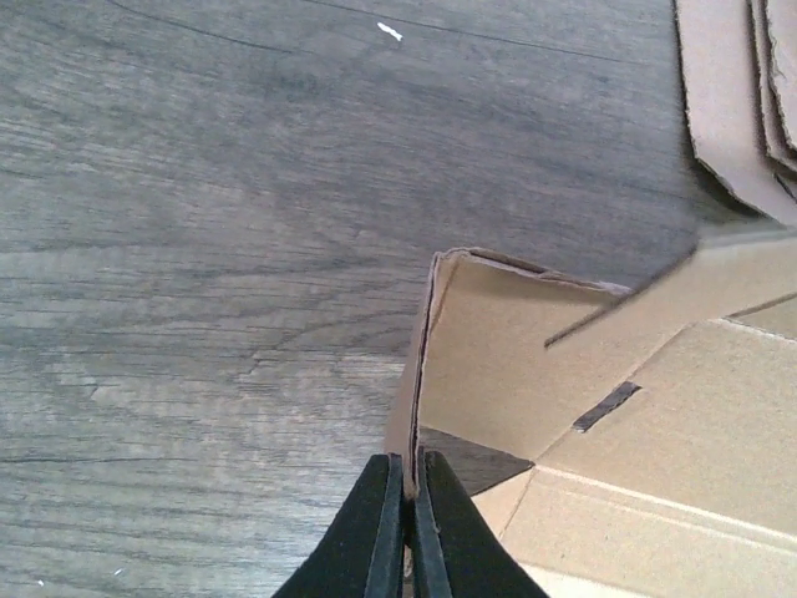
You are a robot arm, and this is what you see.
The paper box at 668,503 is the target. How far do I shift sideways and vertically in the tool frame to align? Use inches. 4.4 in to the right / 3.7 in down
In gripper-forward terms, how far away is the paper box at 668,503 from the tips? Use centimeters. roughly 8.0 cm
